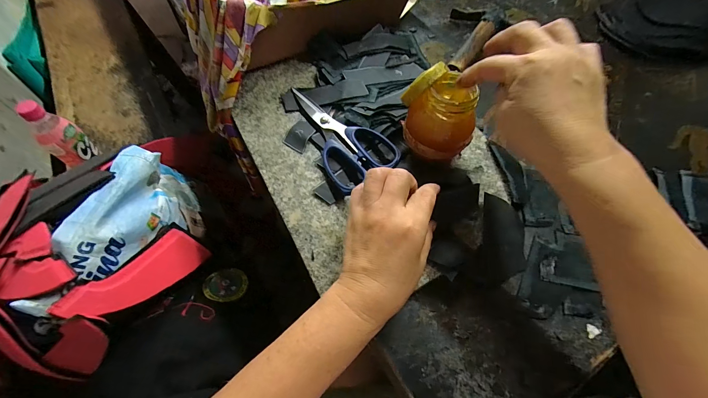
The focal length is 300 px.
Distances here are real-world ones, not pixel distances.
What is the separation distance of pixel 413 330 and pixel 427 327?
1.5 centimetres

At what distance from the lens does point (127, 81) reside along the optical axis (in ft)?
2.60

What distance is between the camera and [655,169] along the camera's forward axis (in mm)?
394

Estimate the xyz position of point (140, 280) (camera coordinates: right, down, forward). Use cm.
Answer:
(-29.0, 11.1, 40.9)

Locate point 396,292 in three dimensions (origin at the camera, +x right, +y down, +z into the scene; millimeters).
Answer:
(34, 74, 241)

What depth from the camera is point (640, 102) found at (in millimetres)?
460

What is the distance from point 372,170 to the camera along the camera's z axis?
26.9 centimetres

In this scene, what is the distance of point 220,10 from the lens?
363 mm

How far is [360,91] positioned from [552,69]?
0.23 m

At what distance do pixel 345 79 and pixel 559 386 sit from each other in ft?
1.34

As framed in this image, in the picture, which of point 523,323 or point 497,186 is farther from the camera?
point 497,186

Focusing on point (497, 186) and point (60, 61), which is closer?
point (497, 186)

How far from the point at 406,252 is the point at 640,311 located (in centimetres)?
14.9

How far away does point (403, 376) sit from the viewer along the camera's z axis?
0.27 m

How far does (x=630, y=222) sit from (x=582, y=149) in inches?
2.10

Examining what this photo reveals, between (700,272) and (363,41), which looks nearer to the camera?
(700,272)

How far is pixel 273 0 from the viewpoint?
1.358ft

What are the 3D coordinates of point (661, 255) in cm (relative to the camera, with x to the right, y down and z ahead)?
(18.3, 3.4, 17.9)

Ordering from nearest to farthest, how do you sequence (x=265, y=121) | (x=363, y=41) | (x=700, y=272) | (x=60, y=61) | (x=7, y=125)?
(x=700, y=272) < (x=265, y=121) < (x=363, y=41) < (x=7, y=125) < (x=60, y=61)

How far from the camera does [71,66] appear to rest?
803mm

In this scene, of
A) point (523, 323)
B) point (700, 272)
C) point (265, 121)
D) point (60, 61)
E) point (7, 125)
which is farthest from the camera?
point (60, 61)

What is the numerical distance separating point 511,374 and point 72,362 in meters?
0.51

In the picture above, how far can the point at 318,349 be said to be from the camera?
227 millimetres
